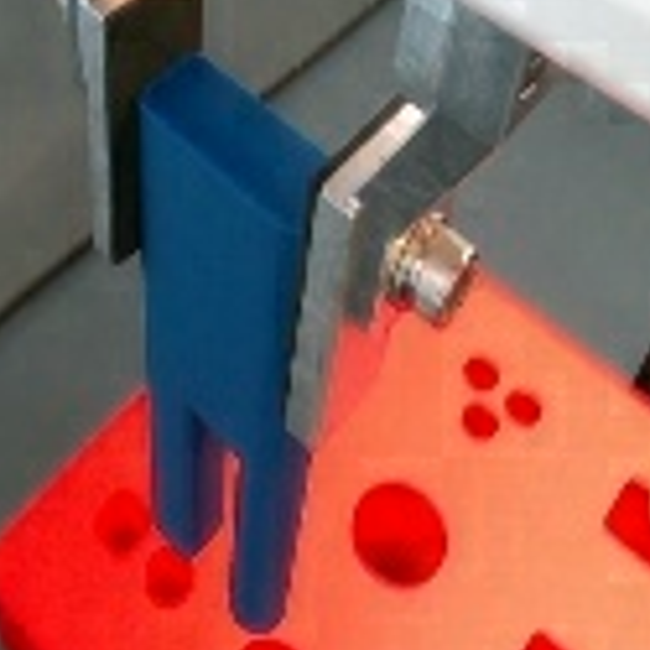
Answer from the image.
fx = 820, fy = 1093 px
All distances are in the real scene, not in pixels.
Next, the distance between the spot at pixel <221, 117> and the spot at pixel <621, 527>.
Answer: Approximately 26.0cm.
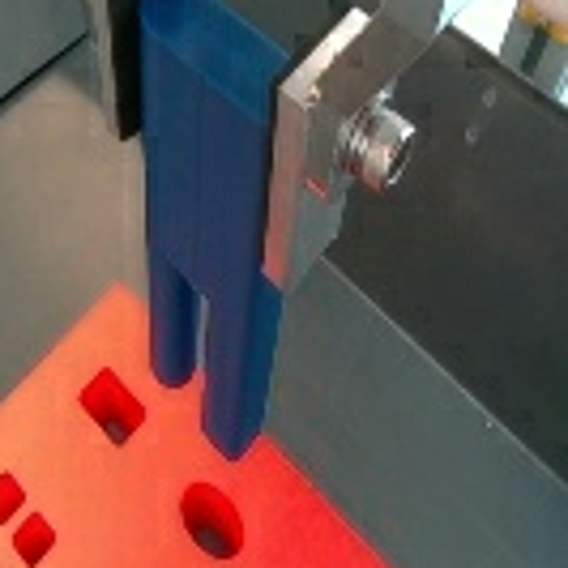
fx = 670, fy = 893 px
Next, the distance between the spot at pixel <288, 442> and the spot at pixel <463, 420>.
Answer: Approximately 11.7cm.
